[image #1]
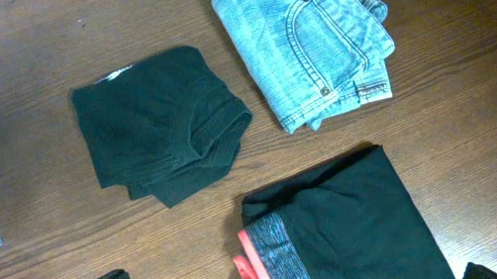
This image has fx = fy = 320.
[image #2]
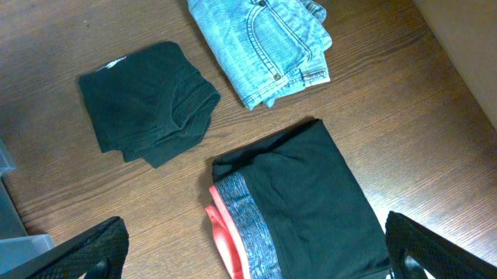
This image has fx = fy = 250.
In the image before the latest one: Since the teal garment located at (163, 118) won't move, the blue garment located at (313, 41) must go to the left in the image to meet it.
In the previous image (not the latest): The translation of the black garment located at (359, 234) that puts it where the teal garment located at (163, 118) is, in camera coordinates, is 206 mm left, 123 mm up and 1 mm forward.
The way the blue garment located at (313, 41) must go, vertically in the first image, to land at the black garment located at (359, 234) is down.
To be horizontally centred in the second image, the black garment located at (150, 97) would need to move right.
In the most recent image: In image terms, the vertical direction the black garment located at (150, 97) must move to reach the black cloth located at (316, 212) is down.
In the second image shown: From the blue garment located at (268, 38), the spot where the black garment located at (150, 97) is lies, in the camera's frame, 158 mm left, 86 mm down and 15 mm back.
